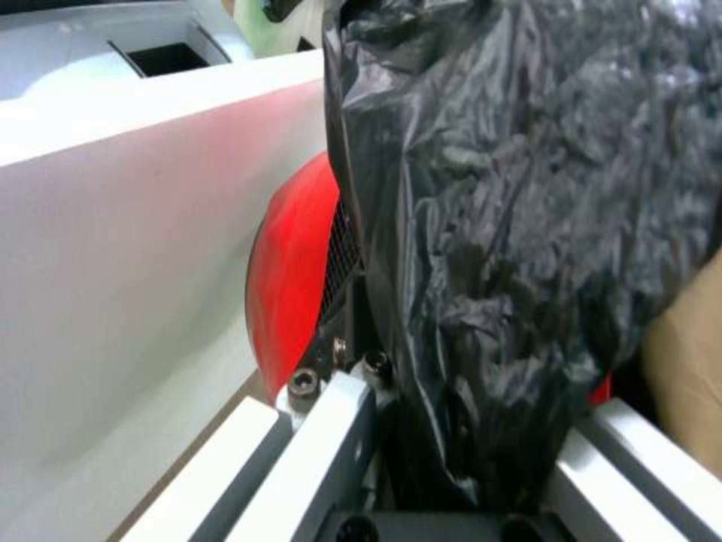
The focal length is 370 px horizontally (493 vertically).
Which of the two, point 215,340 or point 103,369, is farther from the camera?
point 215,340

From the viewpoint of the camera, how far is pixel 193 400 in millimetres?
456

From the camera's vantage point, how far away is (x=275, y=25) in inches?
45.09

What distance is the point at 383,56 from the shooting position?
0.095m

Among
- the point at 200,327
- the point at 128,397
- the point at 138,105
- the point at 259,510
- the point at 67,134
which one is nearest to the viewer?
the point at 259,510

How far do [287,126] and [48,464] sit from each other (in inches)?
10.09

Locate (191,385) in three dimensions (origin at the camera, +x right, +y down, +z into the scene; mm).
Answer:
(-195, 102, 425)

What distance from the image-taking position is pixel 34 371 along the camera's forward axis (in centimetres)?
19.9

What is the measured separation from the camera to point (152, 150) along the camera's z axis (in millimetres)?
193

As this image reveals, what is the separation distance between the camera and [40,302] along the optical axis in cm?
17.8

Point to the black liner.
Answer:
(511, 225)

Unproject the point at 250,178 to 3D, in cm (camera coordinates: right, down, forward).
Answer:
(-8.9, -5.4, 29.7)

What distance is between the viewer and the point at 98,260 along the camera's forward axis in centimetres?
19.7

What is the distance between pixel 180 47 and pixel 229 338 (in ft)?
1.530

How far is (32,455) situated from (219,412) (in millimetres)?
359

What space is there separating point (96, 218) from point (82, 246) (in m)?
0.013

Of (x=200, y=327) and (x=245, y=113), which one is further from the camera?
(x=200, y=327)

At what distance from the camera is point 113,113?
17.5cm
